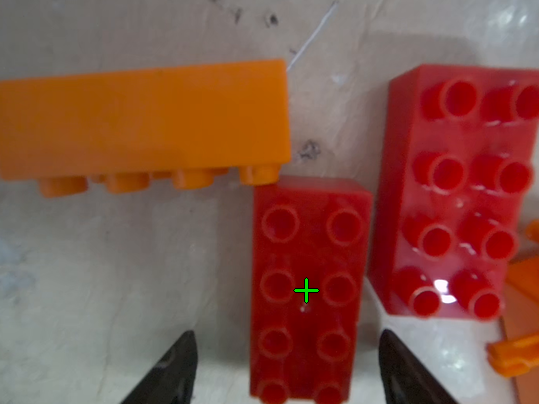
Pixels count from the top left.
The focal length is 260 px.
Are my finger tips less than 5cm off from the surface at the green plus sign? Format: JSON {"value": true}
